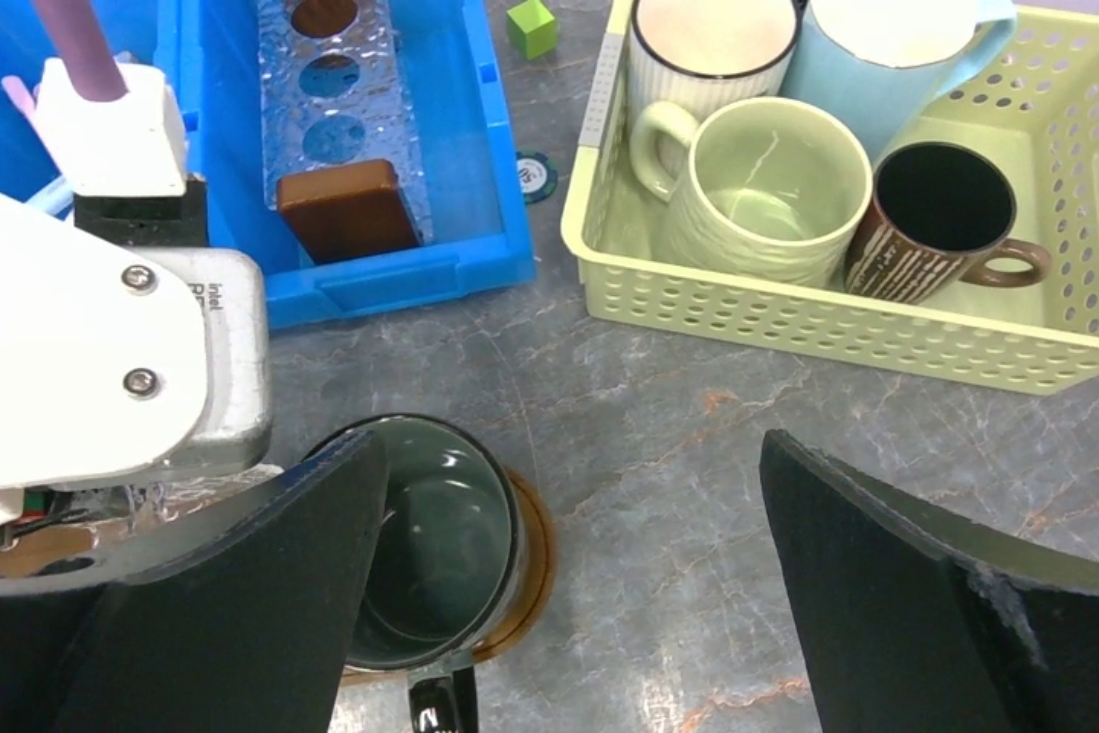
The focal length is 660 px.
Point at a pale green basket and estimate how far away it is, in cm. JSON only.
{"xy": [1066, 95], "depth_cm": 40.1}
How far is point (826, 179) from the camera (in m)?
0.352
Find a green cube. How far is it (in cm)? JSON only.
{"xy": [541, 41], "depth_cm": 45.3}
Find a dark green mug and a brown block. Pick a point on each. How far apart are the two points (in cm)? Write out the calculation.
Dark green mug: at (446, 573), depth ≈ 30.9 cm
Brown block: at (342, 206), depth ≈ 33.0 cm
Difference across the image ≈ 18.6 cm
Depth difference = 33.0 - 30.9 = 2.1 cm
Distance = sqrt(difference across the image^2 + depth difference^2) = sqrt(18.6^2 + 2.1^2) = 18.7 cm
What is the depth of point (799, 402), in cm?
37.1
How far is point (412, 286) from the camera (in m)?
0.351
